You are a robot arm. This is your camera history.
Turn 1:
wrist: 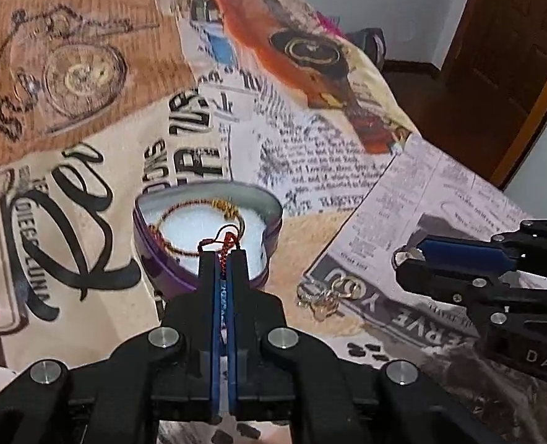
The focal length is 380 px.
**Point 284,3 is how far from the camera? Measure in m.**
0.708 m

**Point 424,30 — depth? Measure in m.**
1.888 m

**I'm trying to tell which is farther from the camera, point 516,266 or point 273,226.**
Point 273,226

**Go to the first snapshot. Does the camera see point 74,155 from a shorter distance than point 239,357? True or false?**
False

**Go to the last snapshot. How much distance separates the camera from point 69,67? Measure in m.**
0.463 m

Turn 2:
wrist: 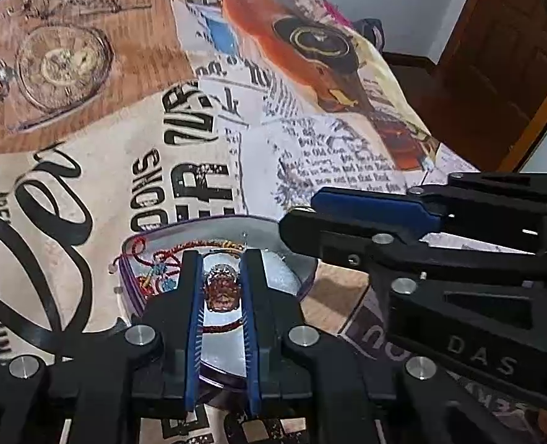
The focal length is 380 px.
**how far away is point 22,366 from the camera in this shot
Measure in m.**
0.062 m

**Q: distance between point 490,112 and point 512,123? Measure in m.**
0.158 m

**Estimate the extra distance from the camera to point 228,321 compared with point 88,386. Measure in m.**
0.108 m

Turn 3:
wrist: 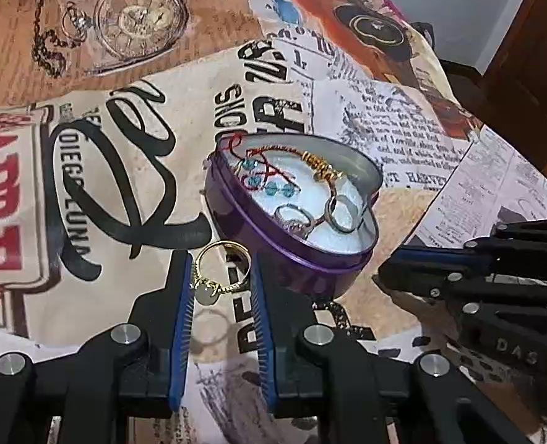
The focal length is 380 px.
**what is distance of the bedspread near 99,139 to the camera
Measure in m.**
0.220 m

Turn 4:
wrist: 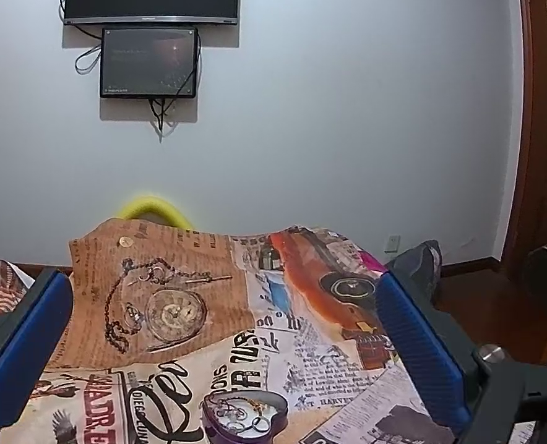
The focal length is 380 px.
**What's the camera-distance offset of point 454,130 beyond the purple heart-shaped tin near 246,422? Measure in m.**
1.475 m

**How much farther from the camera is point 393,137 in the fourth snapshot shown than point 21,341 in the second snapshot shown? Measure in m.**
1.623 m

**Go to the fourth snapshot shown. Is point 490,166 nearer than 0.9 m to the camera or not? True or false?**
False

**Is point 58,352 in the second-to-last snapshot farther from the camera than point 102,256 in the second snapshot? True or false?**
False

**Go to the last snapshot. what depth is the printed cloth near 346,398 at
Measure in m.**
0.478 m

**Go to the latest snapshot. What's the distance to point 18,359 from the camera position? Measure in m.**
0.078 m

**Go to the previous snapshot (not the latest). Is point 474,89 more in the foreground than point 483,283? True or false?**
False

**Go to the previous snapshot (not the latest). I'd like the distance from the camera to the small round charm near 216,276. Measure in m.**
0.195 m

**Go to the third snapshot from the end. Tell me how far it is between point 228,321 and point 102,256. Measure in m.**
0.095 m

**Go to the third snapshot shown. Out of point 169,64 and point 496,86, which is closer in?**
Point 169,64

